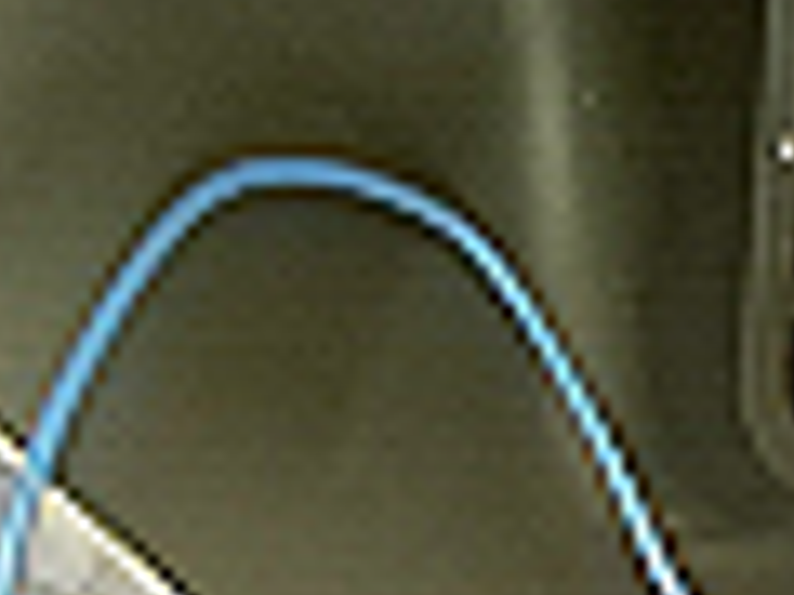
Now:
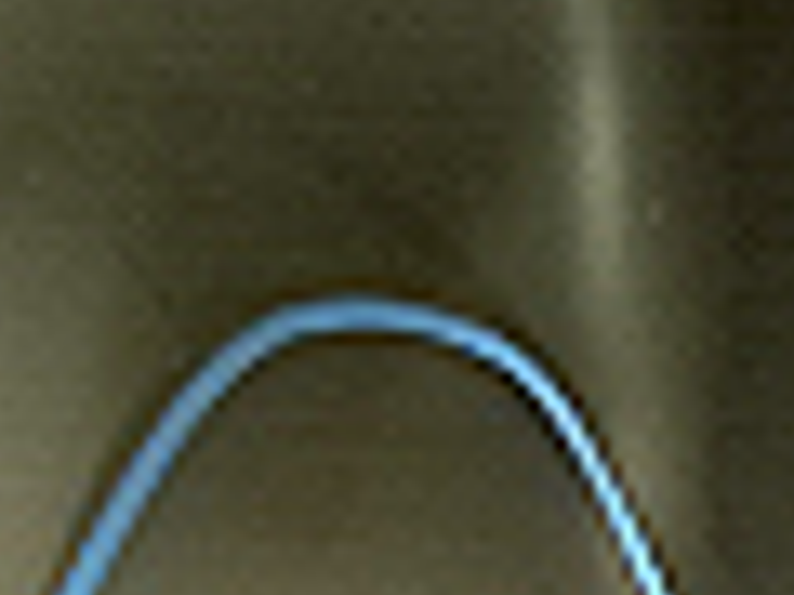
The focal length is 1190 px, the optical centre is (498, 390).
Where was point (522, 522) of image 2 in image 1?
[476, 371]
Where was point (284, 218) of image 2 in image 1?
[265, 87]
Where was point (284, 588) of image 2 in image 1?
[265, 416]
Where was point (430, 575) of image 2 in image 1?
[393, 414]
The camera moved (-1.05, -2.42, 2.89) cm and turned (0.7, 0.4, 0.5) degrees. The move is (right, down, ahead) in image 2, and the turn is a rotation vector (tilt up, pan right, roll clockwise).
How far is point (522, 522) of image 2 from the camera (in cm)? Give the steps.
Same point in image 1: (476, 371)
Lens distortion: small
Corrected for the turn = (476, 371) rotated by (-0.7, -0.4, -0.5) degrees = (468, 386)
Disparity in y = 386 - 522 = -136 px
Pixels from centre = 386 - 390 = -4 px
Depth = (focal length * move down - pixels from centre * move ahead) / disparity = (1190 * (-2.42) - (-4) * 2.89) / (-136) = (-2879.8 - (-11.56)) / (-136) = -2868.24 / (-136) = 21.1 cm
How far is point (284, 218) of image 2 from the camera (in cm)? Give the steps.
Same point in image 1: (265, 87)
Lens distortion: small
Corrected for the turn = (265, 87) rotated by (-0.7, -0.4, -0.5) degrees = (255, 104)
Disparity in y = 104 - 218 = -114 px
Pixels from centre = 104 - 390 = -286 px
Depth = (focal length * move down - pixels from centre * move ahead) / disparity = (1190 * (-2.42) - (-286) * 2.89) / (-114) = (-2879.8 - (-826.54)) / (-114) = -2053.26 / (-114) = 18.0 cm
